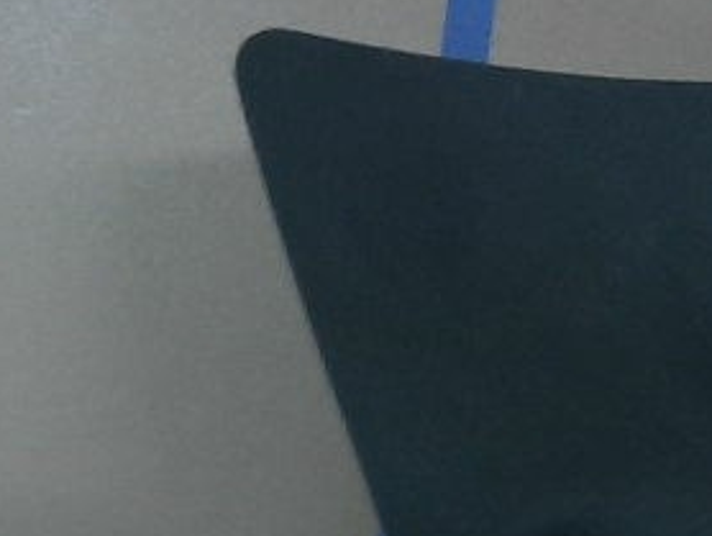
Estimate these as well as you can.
1. Guess how far the surface at [598, 350] is from the lens.
[A] 117 mm
[B] 227 mm
B
2. How far does the surface at [126, 193] lie from the point of view of this shot?
[A] 250 mm
[B] 435 mm
A
3. Let me check the distance from the surface at [577, 170] to the surface at [55, 96].
[A] 110 mm
[B] 224 mm
A
4. depth from camera for the surface at [29, 260]
[A] 544 mm
[B] 118 mm
[C] 253 mm
C
5. Q: distance between the surface at [29, 260] and the surface at [70, 106]?
[A] 33 mm
[B] 20 mm
[C] 54 mm
A
